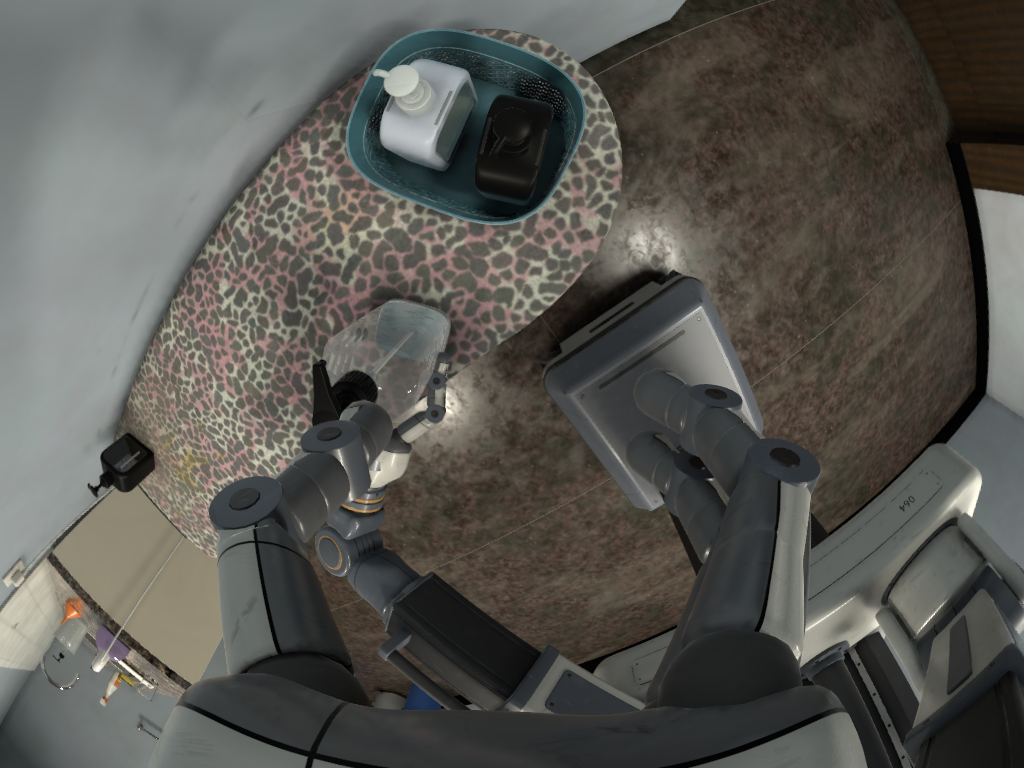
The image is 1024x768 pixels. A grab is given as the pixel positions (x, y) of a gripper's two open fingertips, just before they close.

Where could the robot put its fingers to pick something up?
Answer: [[472, 141], [554, 158]]

